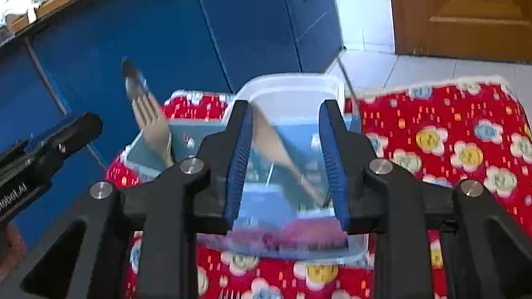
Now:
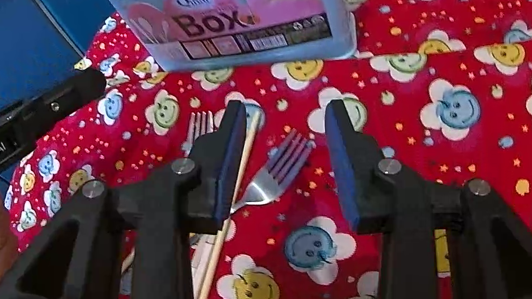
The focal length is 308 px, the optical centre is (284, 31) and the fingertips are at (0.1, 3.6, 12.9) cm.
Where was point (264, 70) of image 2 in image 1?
[287, 266]
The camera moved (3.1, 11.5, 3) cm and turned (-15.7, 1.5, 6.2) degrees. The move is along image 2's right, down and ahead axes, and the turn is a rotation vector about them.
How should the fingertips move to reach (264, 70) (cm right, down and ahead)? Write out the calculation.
In image 1: (287, 266)
Lens distortion: too large to triangulate
Depth by eye ≈ 23.8 cm
Right of the camera = (x - centre x) × depth / focal length = (264 - 284) × 23.8 / 308 = -1.5 cm
Down from the camera = (y - centre y) × depth / focal length = (70 - 31) × 23.8 / 308 = 3.0 cm
From the fingertips = (right, down, depth) - fingertips = (-1.5, 3.0, 23.8) - (0.1, 3.6, 12.9) = (-1.6, -0.6, 10.9) cm
Is that point where the fingertips would close? no
